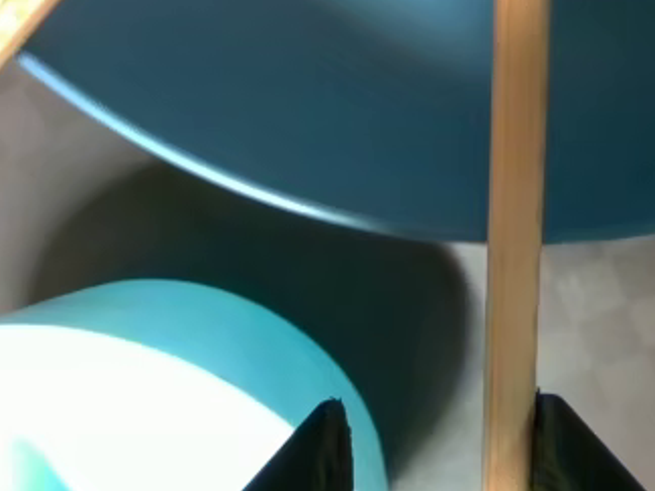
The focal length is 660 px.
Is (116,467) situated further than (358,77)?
Yes

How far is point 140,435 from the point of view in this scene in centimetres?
17.6

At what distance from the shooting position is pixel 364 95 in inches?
4.29

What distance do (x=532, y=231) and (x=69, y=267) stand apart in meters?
0.121

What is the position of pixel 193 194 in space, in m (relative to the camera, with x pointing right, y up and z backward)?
(-0.029, 0.011, -0.152)

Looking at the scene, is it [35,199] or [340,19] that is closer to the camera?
[340,19]

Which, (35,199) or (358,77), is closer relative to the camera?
(358,77)

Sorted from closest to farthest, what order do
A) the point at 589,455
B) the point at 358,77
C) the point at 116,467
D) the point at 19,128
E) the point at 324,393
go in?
the point at 589,455, the point at 358,77, the point at 324,393, the point at 19,128, the point at 116,467

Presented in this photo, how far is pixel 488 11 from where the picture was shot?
0.116 metres

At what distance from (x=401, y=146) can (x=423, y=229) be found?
1.9 cm

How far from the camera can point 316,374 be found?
13.9 cm

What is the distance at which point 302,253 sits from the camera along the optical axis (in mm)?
151

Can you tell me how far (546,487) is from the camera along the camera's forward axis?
6.9 centimetres

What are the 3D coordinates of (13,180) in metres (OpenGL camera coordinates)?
(-0.071, 0.015, -0.160)

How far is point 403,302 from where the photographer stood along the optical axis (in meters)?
0.149

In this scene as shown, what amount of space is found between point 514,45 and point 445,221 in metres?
0.025

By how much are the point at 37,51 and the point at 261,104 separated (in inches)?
1.21

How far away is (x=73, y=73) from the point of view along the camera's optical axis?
0.094 meters

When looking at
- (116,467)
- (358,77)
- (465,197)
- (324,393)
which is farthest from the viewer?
(116,467)

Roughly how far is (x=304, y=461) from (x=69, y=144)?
0.104m

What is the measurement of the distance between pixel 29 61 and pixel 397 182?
0.052 metres

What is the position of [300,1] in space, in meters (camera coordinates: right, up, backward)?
(-0.005, 0.045, -0.120)

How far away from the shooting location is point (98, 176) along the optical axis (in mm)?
155
